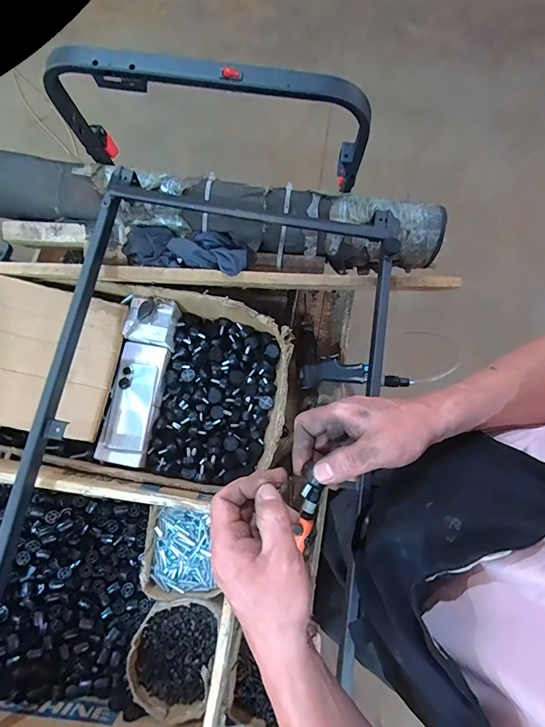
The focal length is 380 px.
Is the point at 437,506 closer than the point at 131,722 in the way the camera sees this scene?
Yes

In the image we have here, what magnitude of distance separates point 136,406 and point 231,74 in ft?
1.844

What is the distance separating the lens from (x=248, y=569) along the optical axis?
12.13 inches

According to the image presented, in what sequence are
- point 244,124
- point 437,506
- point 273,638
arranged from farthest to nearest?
point 244,124
point 437,506
point 273,638

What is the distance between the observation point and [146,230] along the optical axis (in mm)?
692

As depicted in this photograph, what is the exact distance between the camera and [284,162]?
6.321 ft

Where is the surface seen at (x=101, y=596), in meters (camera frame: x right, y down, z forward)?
(-0.296, 0.402, 0.660)

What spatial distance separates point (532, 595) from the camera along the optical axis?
255 mm

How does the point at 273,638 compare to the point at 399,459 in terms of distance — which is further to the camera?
the point at 399,459

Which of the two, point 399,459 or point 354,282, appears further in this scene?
point 354,282

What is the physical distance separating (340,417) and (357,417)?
0.052ft

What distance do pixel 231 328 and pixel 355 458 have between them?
47.8 cm

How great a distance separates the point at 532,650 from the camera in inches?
9.17

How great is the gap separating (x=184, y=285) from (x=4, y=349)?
330 mm

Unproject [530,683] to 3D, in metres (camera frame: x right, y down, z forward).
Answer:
(0.149, 0.185, 0.221)

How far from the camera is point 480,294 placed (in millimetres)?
1556

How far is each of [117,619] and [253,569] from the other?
502 mm

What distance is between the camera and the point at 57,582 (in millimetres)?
647

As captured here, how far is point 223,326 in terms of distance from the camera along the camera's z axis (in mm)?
763

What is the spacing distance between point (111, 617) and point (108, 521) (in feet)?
0.524

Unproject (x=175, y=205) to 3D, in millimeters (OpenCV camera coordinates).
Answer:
(-165, -270, 653)

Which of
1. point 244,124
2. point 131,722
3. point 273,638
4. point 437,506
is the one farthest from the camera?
point 244,124

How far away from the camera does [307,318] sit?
85.8 centimetres
